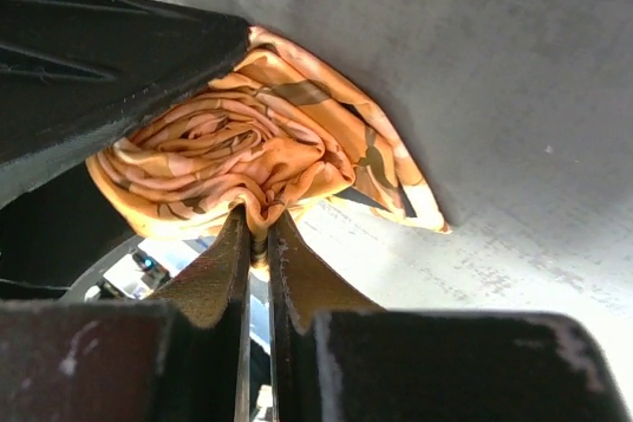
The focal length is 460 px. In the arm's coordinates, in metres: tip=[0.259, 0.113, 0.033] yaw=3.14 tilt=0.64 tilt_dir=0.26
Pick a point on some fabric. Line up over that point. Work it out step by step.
Fabric: pixel (281, 134)
Spot straight below the gripper: (309, 155)
Gap right in the picture ≈ -0.003 m
Gap up in the picture ≈ 0.028 m
Picture right, in the arm's axes = (cos(yaw), sin(yaw)) = (cos(3.14), sin(3.14)) = (-1.000, 0.002)
Picture up, in the arm's axes = (-sin(yaw), cos(yaw)) = (-0.002, -1.000)
Move = gap right * picture right + gap up * picture up = -0.003 * (-1.000, 0.002) + 0.028 * (-0.002, -1.000) = (0.003, -0.028) m
Goal = tip + move = (0.259, 0.113) + (0.003, -0.028) = (0.262, 0.085) m
Distance to move = sqrt(0.003^2 + (-0.028)^2) = 0.028 m
Lined up before the move (within 0.02 m)? 0.028 >= 0.02, so no
